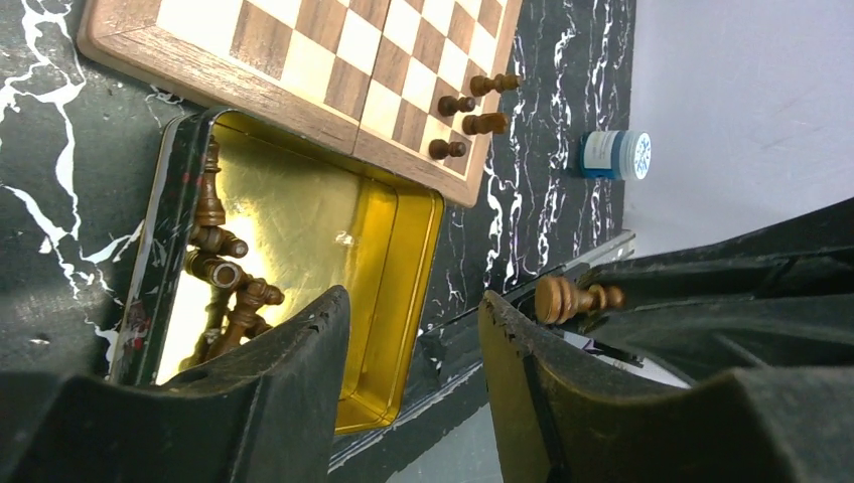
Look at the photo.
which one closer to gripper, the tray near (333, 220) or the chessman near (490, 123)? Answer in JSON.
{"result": "tray"}
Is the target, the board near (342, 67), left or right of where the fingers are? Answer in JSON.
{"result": "left"}
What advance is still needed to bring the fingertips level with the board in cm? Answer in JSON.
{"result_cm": 17.3}
